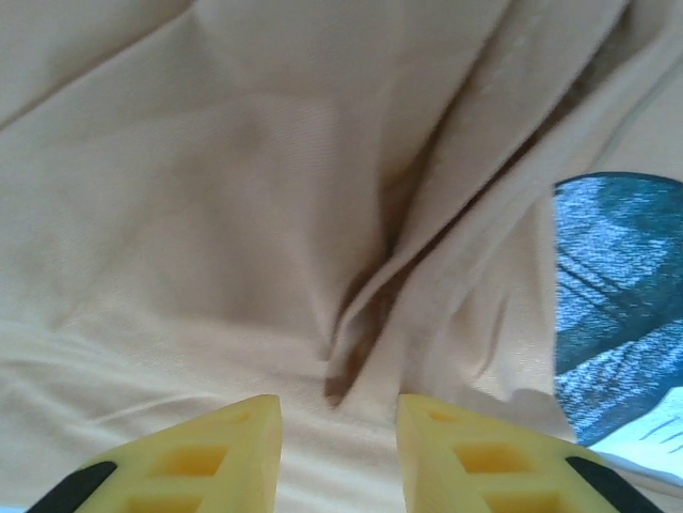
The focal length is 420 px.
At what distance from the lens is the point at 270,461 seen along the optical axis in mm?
80

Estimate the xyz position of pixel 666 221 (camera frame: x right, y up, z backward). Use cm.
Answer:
(7.6, 0.8, -9.5)

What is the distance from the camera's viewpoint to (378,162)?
0.294 ft

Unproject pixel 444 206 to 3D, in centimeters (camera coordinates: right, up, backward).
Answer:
(2.3, 1.1, -8.9)

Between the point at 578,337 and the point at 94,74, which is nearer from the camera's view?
the point at 94,74

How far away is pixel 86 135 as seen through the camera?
3.46 inches

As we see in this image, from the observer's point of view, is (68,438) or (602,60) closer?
(602,60)

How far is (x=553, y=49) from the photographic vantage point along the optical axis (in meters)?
0.079

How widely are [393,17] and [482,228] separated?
46 millimetres

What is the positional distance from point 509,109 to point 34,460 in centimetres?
16.9

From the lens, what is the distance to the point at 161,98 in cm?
8.4

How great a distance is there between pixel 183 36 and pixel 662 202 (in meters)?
0.107

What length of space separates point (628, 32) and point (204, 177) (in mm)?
88

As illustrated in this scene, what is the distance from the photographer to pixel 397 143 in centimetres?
8.8

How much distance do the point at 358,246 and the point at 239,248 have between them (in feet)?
0.091

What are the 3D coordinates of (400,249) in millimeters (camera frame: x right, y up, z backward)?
(15, 2, -93)

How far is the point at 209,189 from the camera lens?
0.303 ft

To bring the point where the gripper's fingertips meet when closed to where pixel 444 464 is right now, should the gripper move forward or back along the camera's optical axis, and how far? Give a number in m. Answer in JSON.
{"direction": "back", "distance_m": 0.031}

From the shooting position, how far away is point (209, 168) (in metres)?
0.090

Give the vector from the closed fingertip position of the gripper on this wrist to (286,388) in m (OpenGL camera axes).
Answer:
(-0.014, 0.000, -0.021)

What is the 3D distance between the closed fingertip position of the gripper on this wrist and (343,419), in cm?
2.7

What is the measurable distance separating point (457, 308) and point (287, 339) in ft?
0.140

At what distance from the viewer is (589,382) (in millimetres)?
118

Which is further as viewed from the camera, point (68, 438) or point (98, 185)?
point (68, 438)

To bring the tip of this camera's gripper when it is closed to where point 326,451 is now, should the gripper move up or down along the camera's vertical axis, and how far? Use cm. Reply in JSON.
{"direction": "down", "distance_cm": 2.0}
